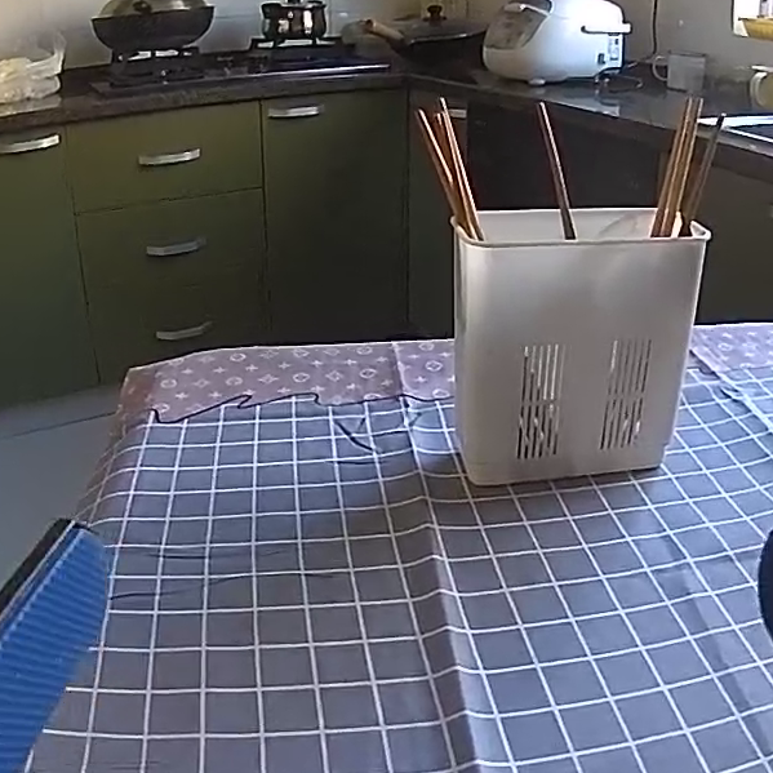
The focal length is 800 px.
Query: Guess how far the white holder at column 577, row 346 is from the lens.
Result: approximately 44.5cm
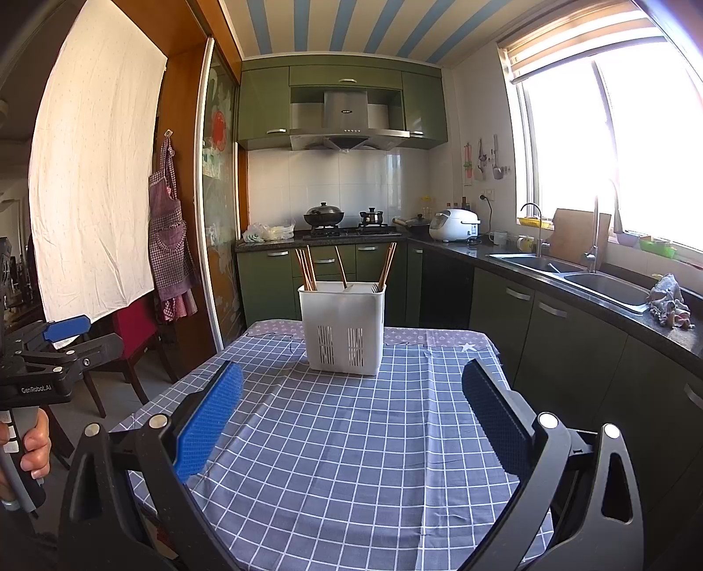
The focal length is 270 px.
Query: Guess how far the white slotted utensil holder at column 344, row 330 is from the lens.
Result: approximately 45.0cm
